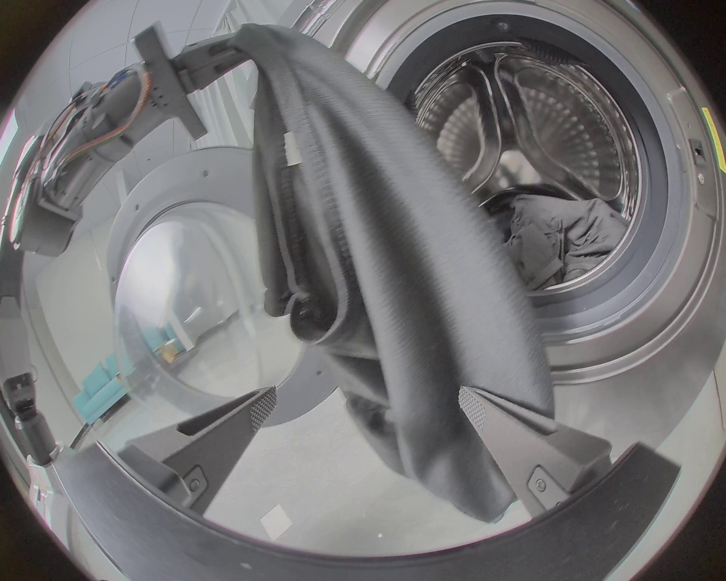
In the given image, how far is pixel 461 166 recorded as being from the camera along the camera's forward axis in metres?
0.36

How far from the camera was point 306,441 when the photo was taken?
1.581 ft

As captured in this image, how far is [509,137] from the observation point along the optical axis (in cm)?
25.5

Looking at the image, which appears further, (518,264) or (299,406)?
(299,406)

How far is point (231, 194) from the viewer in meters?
0.20

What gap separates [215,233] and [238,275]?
0.06 metres

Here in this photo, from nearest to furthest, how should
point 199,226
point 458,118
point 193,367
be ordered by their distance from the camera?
1. point 199,226
2. point 193,367
3. point 458,118

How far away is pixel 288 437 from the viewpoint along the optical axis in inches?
20.19

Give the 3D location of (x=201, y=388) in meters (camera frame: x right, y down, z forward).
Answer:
(-0.273, 0.167, 0.247)

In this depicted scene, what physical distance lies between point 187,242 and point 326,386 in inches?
11.15

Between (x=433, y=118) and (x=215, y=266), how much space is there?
0.51 meters

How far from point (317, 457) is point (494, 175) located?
31.39 inches

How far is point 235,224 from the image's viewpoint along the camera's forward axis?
8.11 inches

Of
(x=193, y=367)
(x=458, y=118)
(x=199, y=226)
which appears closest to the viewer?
(x=199, y=226)

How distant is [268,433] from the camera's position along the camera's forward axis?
1.806 feet

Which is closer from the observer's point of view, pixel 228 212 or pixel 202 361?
pixel 228 212

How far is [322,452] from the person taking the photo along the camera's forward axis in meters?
0.43

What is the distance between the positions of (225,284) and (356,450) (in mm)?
484

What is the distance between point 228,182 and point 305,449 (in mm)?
651

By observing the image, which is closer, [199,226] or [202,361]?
[199,226]

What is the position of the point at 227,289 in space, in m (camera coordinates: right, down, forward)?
(-0.175, 0.000, 0.221)

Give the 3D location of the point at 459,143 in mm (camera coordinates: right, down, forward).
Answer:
(207, -314, 336)

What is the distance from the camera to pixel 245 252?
216 millimetres
